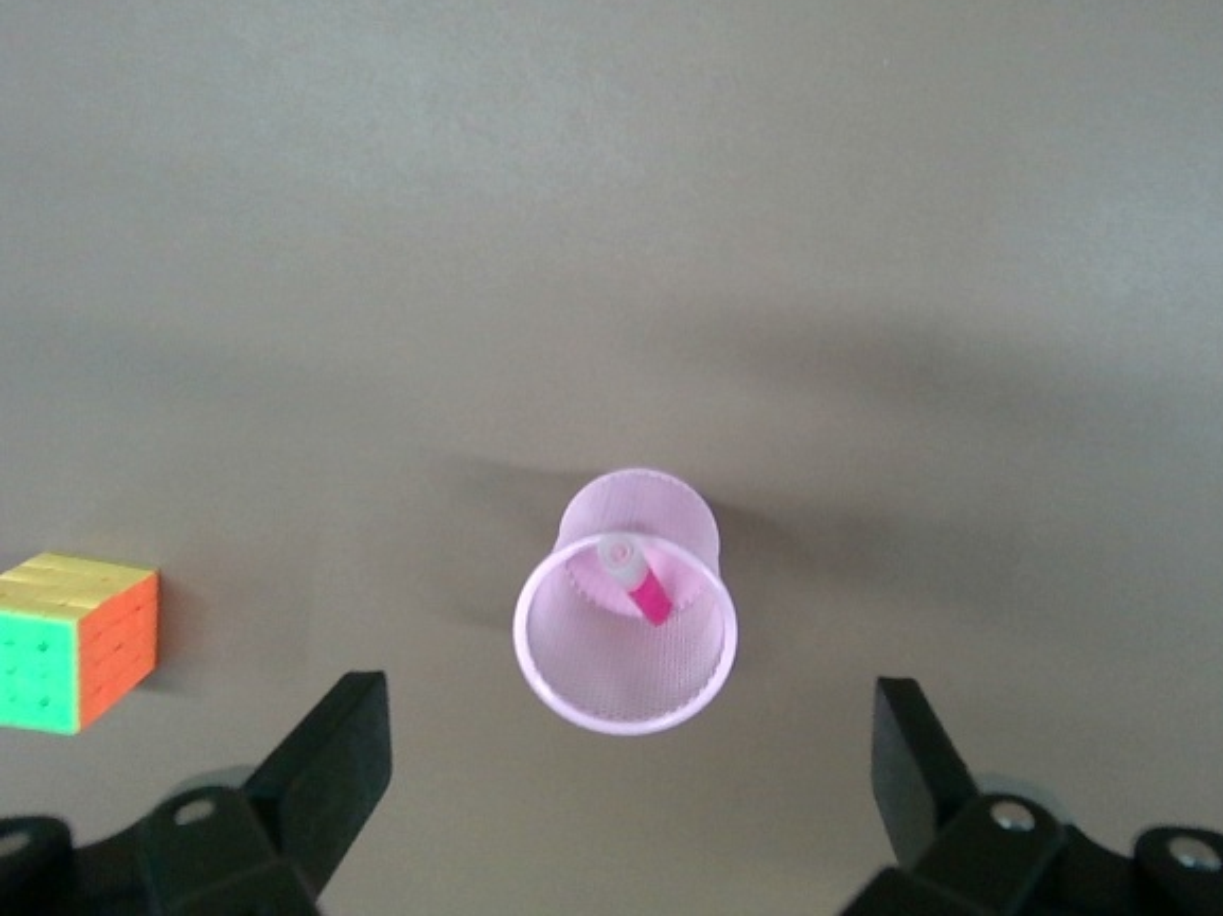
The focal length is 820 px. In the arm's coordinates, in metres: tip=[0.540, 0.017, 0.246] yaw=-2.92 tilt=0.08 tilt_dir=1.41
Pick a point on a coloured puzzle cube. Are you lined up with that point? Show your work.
Coloured puzzle cube: at (79, 643)
Going straight down, the gripper lands at: (678, 459)
Error right in the picture: about -0.279 m
Error up in the picture: about -0.072 m
Picture right, in the arm's axes = (cos(yaw), sin(yaw)) = (cos(-2.92), sin(-2.92)) = (-0.976, -0.220)
Picture up, in the arm's axes = (-sin(yaw), cos(yaw)) = (0.220, -0.976)
Move = error right * picture right + error up * picture up = -0.279 * (-0.976, -0.220) + (-0.072) * (0.220, -0.976) = (0.256, 0.132) m
Target = tip + move = (0.540, 0.017) + (0.256, 0.132) = (0.796, 0.149) m
Distance to move = sqrt(0.256^2 + 0.132^2) = 0.288 m
Lined up (within 0.02 m)? 0.288 >= 0.02, so no
